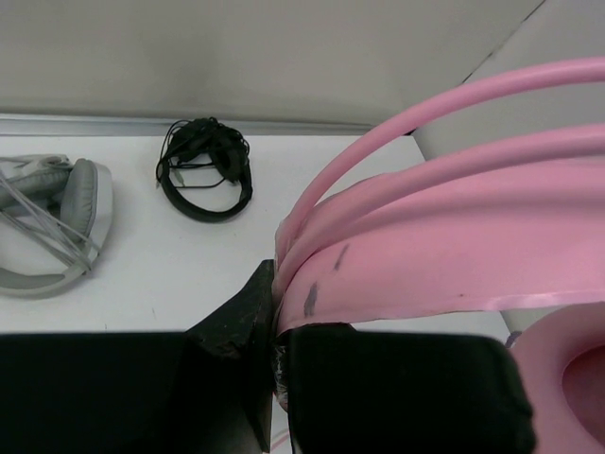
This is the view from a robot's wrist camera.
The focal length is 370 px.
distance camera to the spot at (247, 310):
9 cm
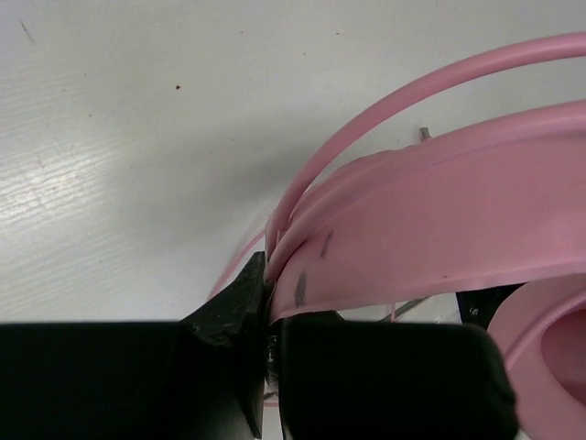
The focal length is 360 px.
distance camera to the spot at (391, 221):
8 cm
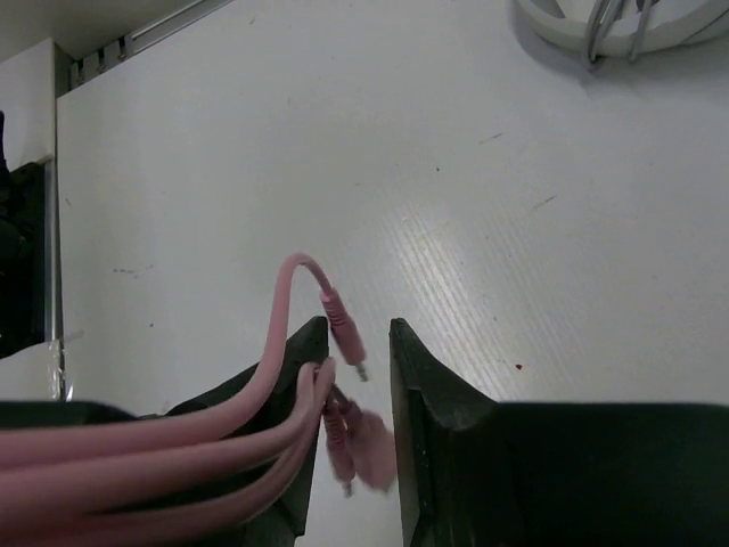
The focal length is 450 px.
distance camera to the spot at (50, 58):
51 cm
